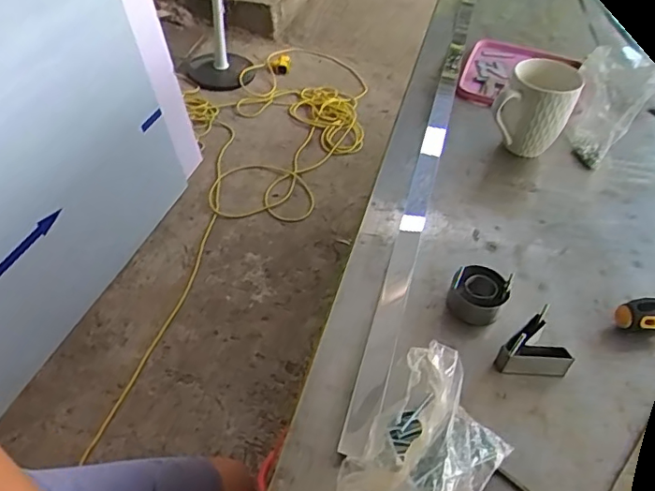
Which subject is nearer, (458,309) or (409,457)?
(409,457)

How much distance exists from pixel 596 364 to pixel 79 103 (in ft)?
4.497

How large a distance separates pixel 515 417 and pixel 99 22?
137.6cm

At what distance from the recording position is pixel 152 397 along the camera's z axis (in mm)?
1319

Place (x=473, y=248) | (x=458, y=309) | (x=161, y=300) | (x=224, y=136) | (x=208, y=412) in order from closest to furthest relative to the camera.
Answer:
(x=458, y=309), (x=473, y=248), (x=208, y=412), (x=161, y=300), (x=224, y=136)

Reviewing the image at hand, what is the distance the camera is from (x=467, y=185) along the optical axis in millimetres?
713

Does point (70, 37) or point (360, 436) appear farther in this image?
point (70, 37)

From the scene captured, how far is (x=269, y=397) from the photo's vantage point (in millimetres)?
1317

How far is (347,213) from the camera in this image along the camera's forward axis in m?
1.811

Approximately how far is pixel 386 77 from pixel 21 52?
4.962 feet

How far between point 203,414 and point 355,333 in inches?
34.65

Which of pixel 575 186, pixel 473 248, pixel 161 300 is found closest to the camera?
pixel 473 248

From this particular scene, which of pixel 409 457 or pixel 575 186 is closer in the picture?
pixel 409 457

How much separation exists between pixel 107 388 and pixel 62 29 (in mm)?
886

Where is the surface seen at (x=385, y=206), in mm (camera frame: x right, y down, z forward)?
(70, -46, 668)

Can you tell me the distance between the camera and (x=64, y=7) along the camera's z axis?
1.380 m

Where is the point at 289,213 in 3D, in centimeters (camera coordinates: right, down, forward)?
(-12.2, -10.4, 180.4)

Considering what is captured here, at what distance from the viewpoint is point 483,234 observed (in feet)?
2.066

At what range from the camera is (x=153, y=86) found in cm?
155.9

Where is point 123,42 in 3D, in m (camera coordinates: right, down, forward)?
(-0.529, -0.524, 1.452)

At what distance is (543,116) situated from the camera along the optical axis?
0.703 m

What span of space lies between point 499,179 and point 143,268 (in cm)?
113.4

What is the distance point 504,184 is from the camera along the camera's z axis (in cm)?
71.1
